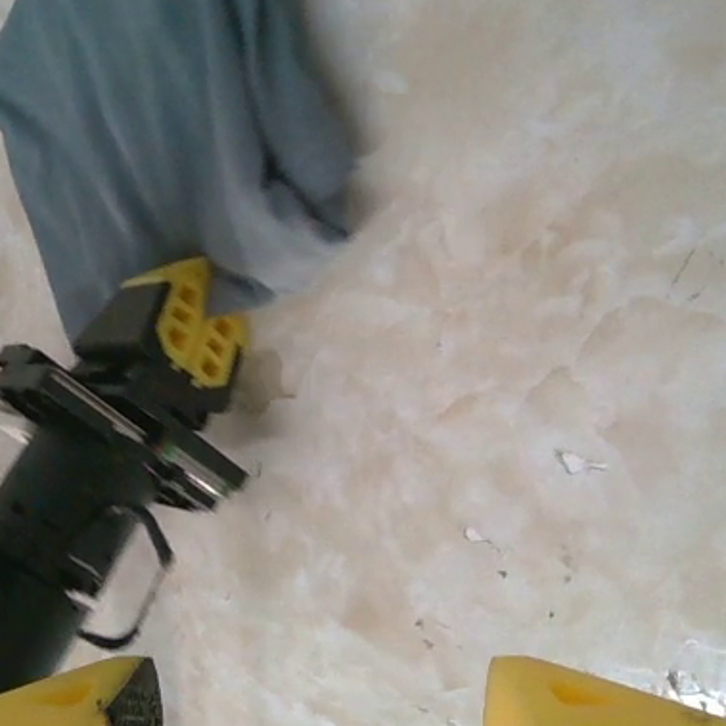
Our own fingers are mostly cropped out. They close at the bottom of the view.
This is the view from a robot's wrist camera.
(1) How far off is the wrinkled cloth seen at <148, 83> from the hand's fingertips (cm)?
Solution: 32.2cm.
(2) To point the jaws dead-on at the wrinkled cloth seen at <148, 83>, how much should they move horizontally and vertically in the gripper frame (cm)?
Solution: Left 7.6cm and up 5.7cm.
